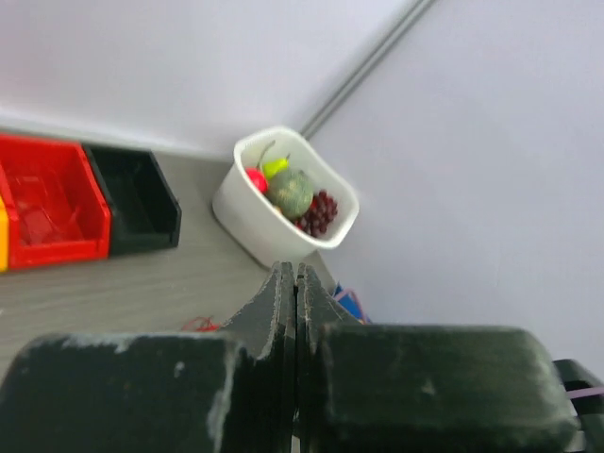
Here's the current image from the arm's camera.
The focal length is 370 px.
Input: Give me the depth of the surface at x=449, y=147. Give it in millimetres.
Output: approx. 811 mm
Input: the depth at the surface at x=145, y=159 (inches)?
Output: approx. 25.7 in
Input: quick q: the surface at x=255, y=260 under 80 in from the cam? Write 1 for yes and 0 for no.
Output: 1
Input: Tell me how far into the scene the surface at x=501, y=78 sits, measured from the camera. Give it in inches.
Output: approx. 29.3 in
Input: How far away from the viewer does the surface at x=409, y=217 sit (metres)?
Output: approx. 0.870 m
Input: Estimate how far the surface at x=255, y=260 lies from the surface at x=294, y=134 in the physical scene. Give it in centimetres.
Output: approx. 35.0 cm
